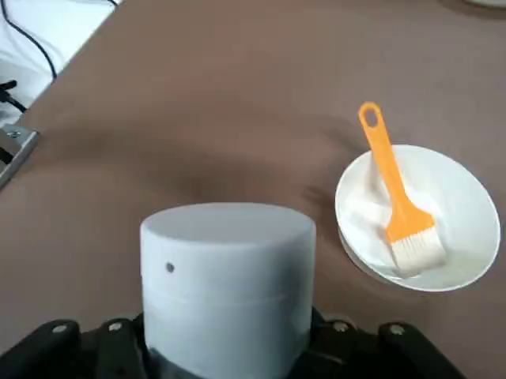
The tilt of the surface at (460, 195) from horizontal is 43 deg.
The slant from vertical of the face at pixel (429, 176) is 53 deg.
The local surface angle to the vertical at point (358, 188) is 47 deg.
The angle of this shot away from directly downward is 28 deg.
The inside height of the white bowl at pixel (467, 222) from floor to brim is 4 cm.
